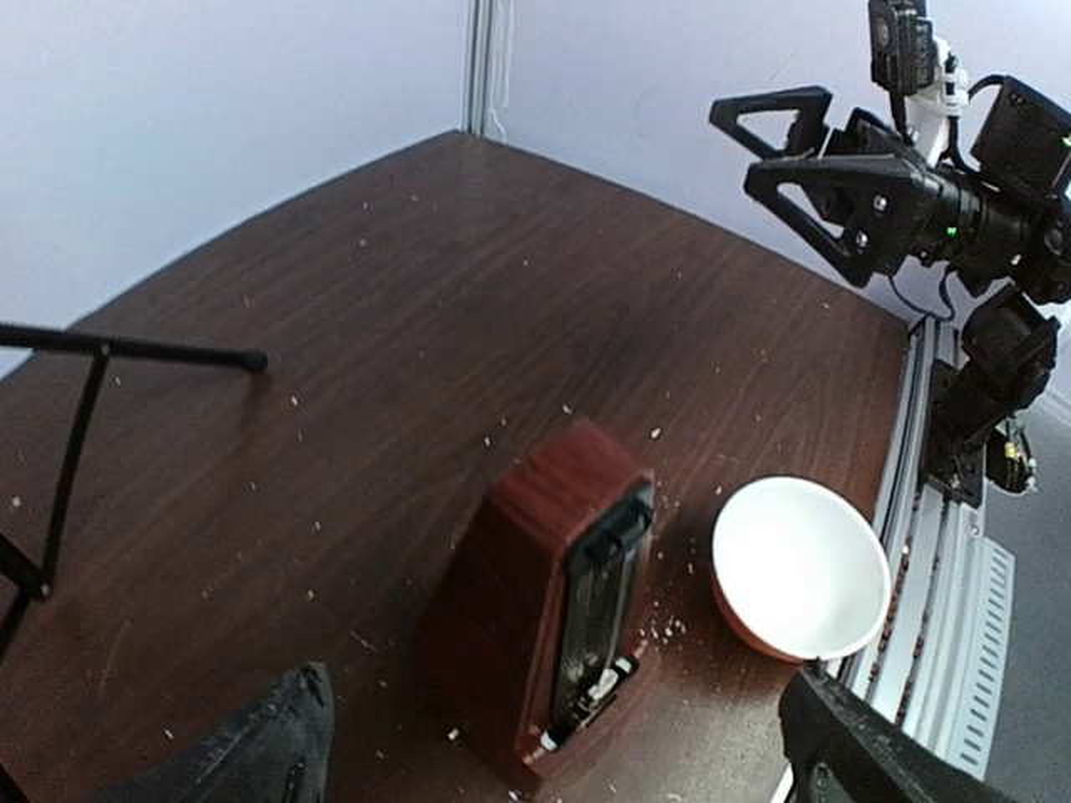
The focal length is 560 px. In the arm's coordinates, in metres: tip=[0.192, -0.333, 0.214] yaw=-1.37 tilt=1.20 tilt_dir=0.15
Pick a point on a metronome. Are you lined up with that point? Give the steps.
Metronome: pixel (532, 659)
Where the gripper would land if lowered vertically: (507, 798)
Error right in the picture: about 0.000 m
Error up in the picture: about 0.029 m
Picture right, in the arm's axes = (cos(yaw), sin(yaw)) = (cos(-1.37), sin(-1.37)) = (0.199, -0.980)
Picture up, in the arm's axes = (-sin(yaw), cos(yaw)) = (0.980, 0.199)
Move = error right * picture right + error up * picture up = 0.000 * (0.199, -0.980) + 0.029 * (0.980, 0.199) = (0.028, 0.006) m
Goal = tip + move = (0.192, -0.333) + (0.028, 0.006) = (0.220, -0.327) m
Distance to move = sqrt(0.028^2 + 0.006^2) = 0.029 m
Lined up (within 0.02 m)? 0.029 >= 0.02, so no
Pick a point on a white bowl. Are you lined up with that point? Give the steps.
White bowl: pixel (800, 567)
Where the gripper would land if lowered vertically: (507, 798)
Error right in the picture: about 0.176 m
Error up in the picture: about 0.132 m
Picture right, in the arm's axes = (cos(yaw), sin(yaw)) = (cos(-1.37), sin(-1.37)) = (0.199, -0.980)
Picture up, in the arm's axes = (-sin(yaw), cos(yaw)) = (0.980, 0.199)
Move = error right * picture right + error up * picture up = 0.176 * (0.199, -0.980) + 0.132 * (0.980, 0.199) = (0.164, -0.146) m
Goal = tip + move = (0.192, -0.333) + (0.164, -0.146) = (0.356, -0.479) m
Distance to move = sqrt(0.164^2 + (-0.146)^2) = 0.220 m
Lined up (within 0.02 m)? 0.220 >= 0.02, so no
